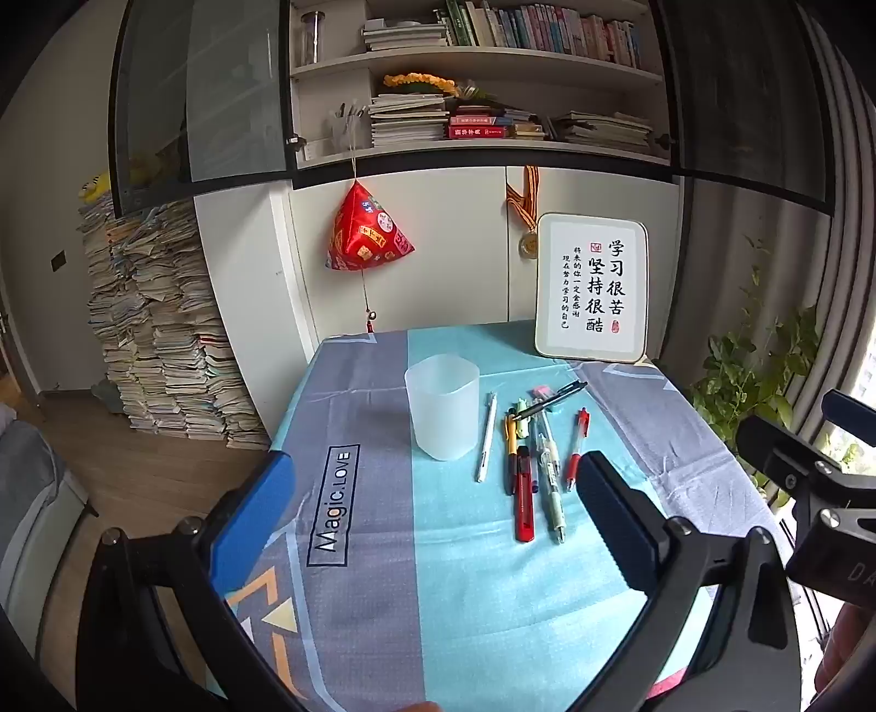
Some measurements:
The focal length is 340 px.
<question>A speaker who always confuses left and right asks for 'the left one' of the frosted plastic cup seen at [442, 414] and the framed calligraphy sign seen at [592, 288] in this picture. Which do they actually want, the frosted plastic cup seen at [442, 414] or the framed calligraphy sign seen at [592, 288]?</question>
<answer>the framed calligraphy sign</answer>
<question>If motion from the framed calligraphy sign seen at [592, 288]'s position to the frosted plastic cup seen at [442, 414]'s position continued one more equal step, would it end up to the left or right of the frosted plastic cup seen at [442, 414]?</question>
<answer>left</answer>
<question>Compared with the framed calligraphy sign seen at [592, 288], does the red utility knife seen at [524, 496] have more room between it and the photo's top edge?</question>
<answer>yes</answer>
